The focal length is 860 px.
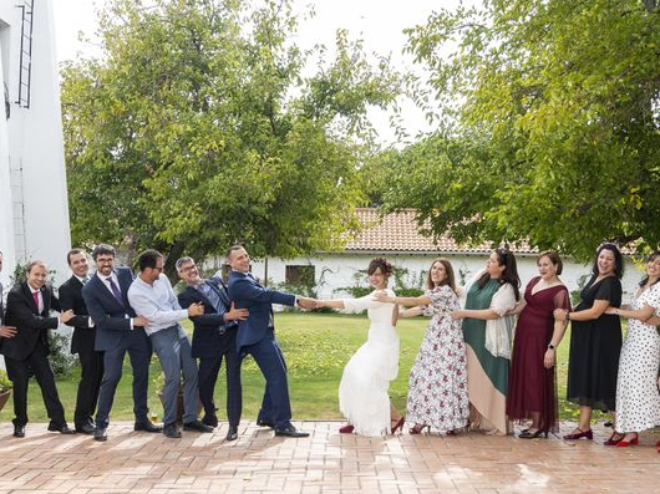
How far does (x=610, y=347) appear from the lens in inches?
350

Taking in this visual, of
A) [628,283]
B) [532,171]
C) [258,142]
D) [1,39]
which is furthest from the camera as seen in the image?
[628,283]

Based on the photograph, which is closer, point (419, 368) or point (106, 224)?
point (419, 368)

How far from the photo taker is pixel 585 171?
10481 mm

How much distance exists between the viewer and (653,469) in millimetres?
7709

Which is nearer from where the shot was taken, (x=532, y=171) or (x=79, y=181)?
(x=532, y=171)

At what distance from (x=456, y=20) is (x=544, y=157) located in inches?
146

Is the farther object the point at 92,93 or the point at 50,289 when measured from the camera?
the point at 92,93

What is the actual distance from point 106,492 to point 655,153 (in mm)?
7941

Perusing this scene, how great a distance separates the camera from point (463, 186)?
41.6 feet

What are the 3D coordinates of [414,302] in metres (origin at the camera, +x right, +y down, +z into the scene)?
(0.91, 0.61, 9.32)

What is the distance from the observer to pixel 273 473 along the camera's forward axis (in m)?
7.54

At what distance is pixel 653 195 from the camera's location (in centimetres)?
1084

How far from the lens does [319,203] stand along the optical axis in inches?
787

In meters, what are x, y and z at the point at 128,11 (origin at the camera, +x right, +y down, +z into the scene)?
(-4.78, -5.60, 20.46)

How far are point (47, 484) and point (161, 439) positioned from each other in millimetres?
1867

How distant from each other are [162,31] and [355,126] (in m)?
5.13

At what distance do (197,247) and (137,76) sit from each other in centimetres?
414

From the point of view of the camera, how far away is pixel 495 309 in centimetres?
904

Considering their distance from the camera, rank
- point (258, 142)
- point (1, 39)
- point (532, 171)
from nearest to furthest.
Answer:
point (532, 171) < point (1, 39) < point (258, 142)

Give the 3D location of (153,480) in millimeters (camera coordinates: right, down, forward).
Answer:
(-1490, 1979, 7274)

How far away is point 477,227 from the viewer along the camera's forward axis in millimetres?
13637

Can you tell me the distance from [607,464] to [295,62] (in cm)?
1519
